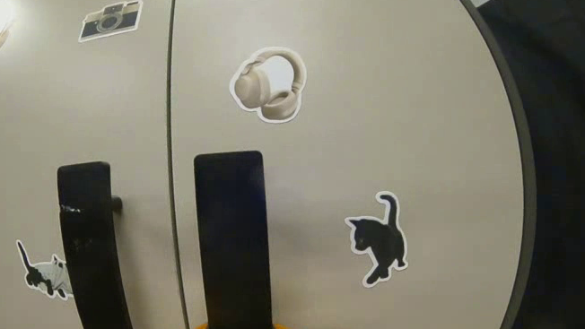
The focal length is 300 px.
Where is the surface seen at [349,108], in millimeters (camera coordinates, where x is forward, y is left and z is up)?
(169, -35, 38)

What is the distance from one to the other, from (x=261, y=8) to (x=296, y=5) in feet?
0.083

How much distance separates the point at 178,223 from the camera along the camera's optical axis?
148 mm

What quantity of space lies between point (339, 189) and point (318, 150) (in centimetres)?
2.8

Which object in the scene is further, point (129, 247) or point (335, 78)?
point (335, 78)

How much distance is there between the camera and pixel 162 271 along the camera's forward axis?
14.3 centimetres

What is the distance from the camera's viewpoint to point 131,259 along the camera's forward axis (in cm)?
13.9

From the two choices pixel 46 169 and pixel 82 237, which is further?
pixel 46 169

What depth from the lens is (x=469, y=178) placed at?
172 mm

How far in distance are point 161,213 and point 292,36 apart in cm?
15.1

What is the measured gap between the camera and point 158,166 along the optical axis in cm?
15.1

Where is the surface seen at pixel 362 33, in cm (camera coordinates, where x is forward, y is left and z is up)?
(18.0, -5.3, 10.5)

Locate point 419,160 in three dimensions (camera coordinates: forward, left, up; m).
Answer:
(0.169, -0.081, 0.005)

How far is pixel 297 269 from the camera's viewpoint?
151mm

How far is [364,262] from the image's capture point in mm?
156

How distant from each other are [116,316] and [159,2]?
0.240 metres

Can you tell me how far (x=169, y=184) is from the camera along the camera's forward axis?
150mm

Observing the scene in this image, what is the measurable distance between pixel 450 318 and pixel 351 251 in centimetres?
10.8

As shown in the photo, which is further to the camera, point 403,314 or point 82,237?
point 403,314

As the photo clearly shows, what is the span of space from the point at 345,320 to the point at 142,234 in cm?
13.7

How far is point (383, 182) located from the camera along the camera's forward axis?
0.164 meters
